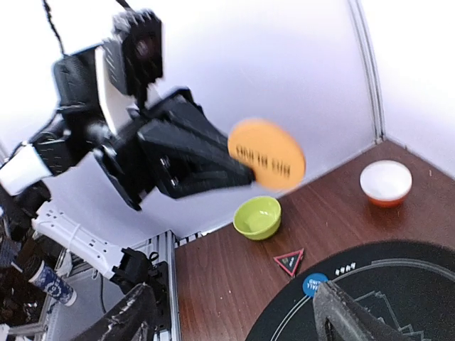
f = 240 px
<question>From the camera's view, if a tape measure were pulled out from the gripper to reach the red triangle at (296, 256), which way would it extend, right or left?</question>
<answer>Right</answer>
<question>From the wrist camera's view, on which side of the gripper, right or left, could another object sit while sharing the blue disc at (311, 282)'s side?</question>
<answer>Right</answer>
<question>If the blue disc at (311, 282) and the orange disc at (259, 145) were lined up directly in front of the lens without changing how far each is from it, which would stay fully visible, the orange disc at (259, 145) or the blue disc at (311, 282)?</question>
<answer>The orange disc</answer>
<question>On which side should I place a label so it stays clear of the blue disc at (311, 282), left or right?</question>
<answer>Left</answer>
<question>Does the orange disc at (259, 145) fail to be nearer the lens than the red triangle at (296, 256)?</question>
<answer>No</answer>
